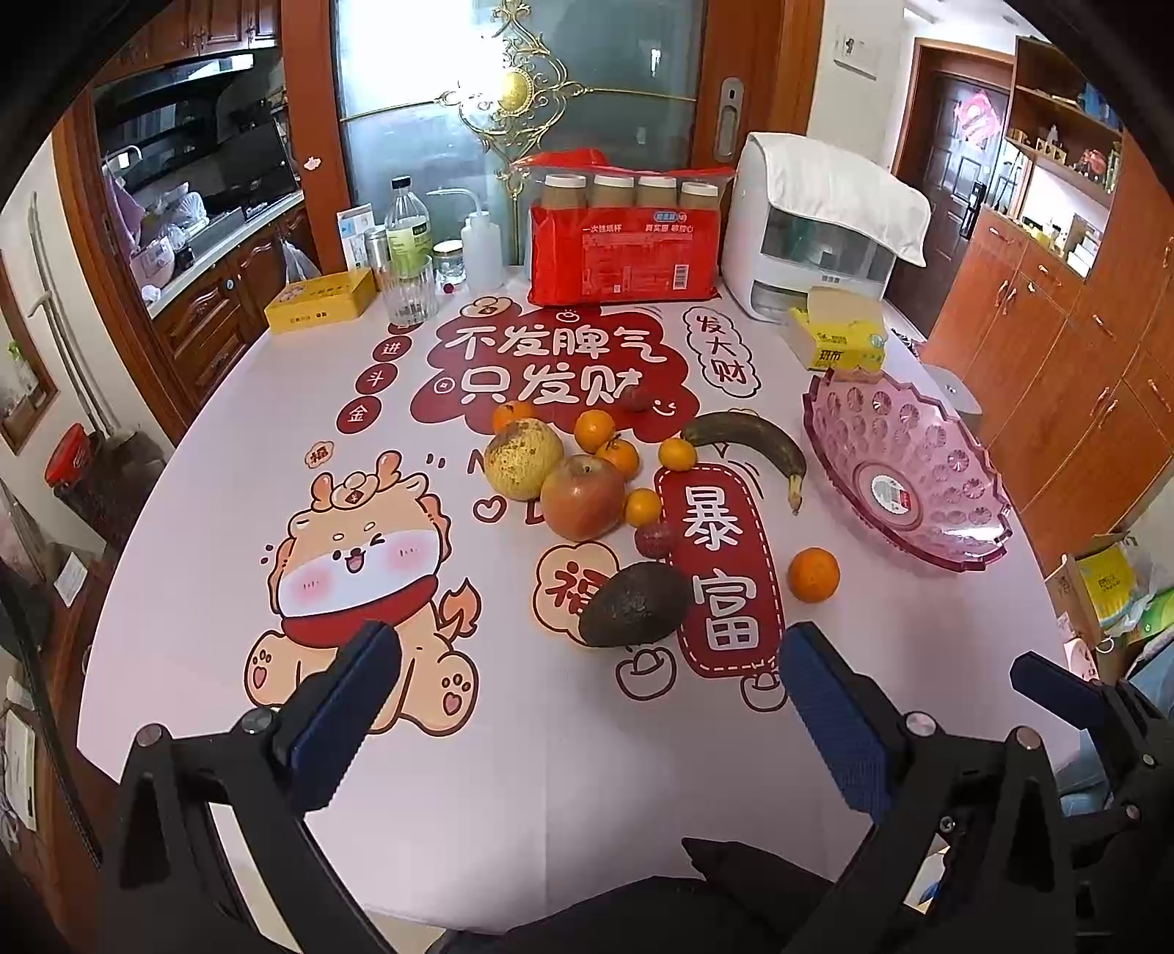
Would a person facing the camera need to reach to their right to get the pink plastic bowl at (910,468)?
no

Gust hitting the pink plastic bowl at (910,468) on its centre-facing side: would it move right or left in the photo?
right

